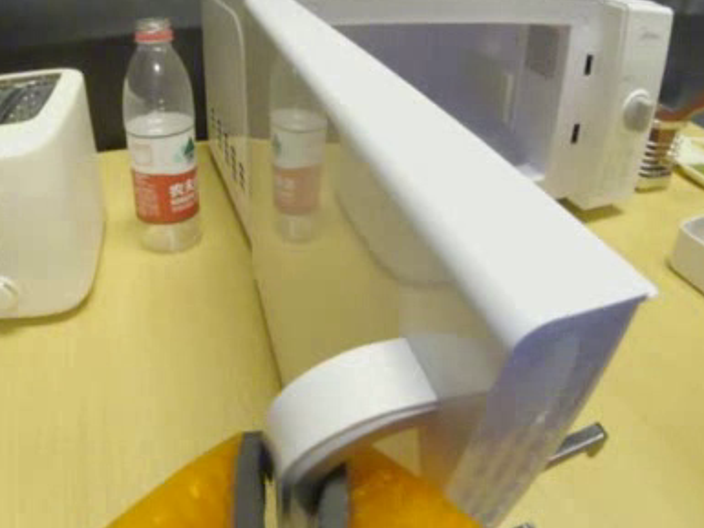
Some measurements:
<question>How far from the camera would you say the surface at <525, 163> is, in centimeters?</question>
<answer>65.5 cm</answer>
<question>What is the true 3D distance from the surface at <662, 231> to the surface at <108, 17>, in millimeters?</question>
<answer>746 mm</answer>
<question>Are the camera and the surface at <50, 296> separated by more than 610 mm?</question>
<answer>nope</answer>
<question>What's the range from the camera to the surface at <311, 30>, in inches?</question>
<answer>10.3 in</answer>
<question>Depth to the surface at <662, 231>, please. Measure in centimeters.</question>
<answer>63.6 cm</answer>
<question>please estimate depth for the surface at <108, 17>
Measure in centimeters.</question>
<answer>62.0 cm</answer>
